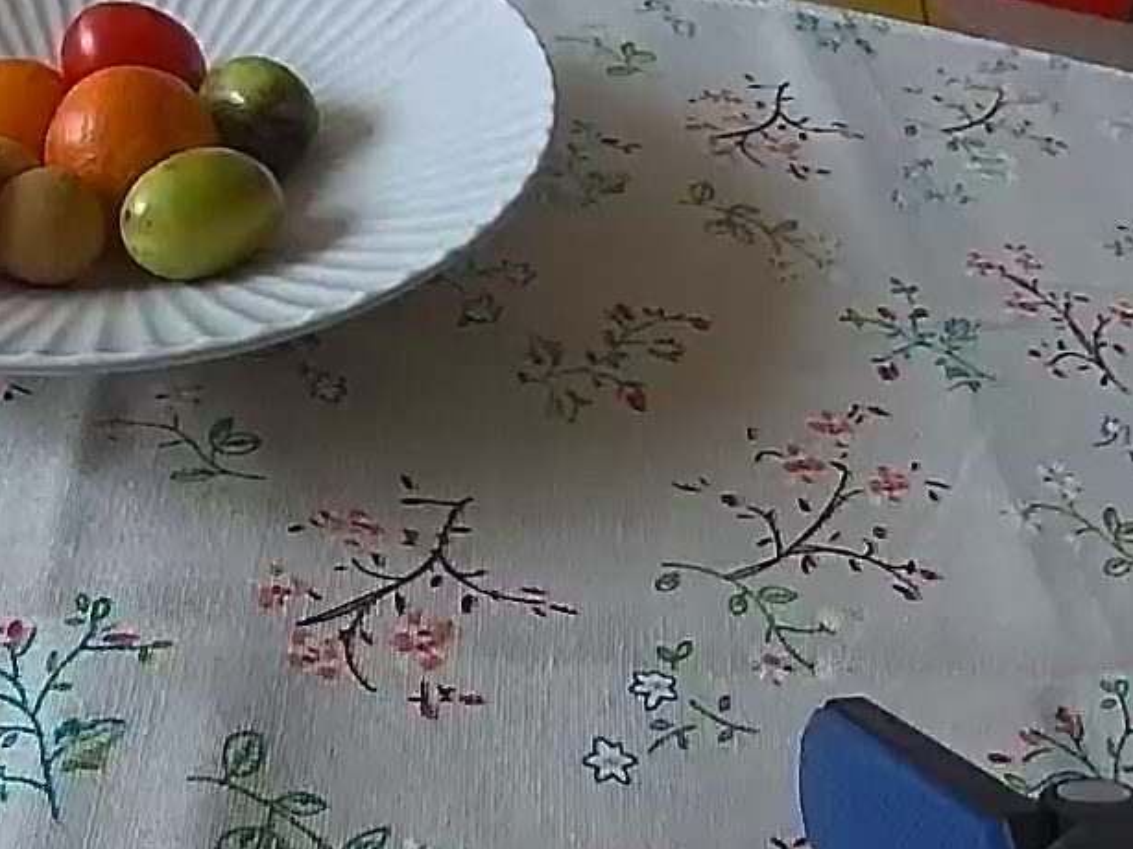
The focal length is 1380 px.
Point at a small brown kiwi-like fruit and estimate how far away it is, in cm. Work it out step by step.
Pixel: (47, 226)
Edge pixels: (28, 282), (71, 174)
Size in the image = √((71 - 28)² + (282 - 174)²) = 116 px
Physical size ≈ 2.4 cm
Depth = focal length · physical size / size in the image = 1380 · 2.4 / 116 = 28.6 cm
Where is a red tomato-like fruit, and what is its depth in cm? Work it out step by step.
Pixel: (133, 41)
Edge pixels: (61, 40), (198, 42)
Size in the image = √((198 - 61)² + (42 - 40)²) = 137 px
Physical size ≈ 3.4 cm
Depth = focal length · physical size / size in the image = 1380 · 3.4 / 137 = 34.2 cm
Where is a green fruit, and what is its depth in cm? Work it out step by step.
Pixel: (198, 213)
Edge pixels: (123, 239), (280, 187)
Size in the image = √((280 - 123)² + (239 - 187)²) = 165 px
Physical size ≈ 3.4 cm
Depth = focal length · physical size / size in the image = 1380 · 3.4 / 165 = 28.4 cm
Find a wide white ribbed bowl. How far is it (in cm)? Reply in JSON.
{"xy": [453, 28], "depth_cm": 33.8}
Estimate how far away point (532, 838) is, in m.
0.21
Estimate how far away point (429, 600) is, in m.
0.24
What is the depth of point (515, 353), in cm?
30.3
